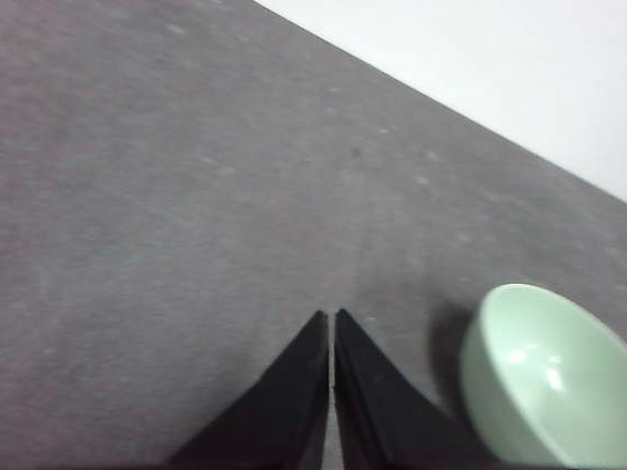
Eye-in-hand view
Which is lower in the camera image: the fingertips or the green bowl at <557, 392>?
the green bowl at <557, 392>
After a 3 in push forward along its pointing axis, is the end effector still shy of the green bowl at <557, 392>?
yes
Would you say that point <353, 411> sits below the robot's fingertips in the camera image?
yes
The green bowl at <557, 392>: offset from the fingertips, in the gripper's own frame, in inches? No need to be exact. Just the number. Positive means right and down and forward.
[6, 6, 6]
